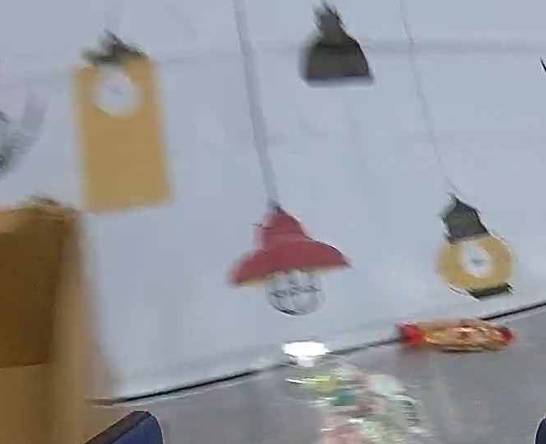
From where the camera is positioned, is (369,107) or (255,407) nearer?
(255,407)

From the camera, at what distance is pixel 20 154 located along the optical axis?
0.407m

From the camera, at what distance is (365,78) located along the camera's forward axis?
46.5cm

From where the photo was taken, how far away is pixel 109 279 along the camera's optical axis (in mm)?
395

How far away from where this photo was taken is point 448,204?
0.445m

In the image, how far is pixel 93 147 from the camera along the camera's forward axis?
41.8cm

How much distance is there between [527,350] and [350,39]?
0.271 meters

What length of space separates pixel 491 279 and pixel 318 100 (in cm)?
18.3

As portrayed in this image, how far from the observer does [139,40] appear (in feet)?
1.433

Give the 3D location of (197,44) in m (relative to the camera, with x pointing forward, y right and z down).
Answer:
(0.445, -0.058, -0.133)

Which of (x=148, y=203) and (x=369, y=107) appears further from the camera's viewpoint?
(x=369, y=107)

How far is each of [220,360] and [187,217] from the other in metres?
0.101

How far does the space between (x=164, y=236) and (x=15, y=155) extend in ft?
0.409

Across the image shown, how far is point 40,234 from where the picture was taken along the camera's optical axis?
28.7 cm

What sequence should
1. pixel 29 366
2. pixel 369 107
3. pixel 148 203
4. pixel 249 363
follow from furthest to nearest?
pixel 369 107, pixel 148 203, pixel 249 363, pixel 29 366

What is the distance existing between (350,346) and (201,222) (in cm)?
13.0

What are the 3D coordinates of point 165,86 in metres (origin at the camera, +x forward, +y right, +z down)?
(0.435, -0.079, -0.098)

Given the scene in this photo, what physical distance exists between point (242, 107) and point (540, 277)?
0.254 meters

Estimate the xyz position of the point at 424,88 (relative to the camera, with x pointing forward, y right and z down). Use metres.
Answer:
(0.473, 0.119, -0.108)

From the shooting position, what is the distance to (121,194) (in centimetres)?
41.4

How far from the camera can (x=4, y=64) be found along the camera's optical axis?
1.355 feet

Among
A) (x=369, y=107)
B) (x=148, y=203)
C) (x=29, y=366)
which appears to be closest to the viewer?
(x=29, y=366)

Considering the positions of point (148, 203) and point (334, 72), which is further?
point (334, 72)
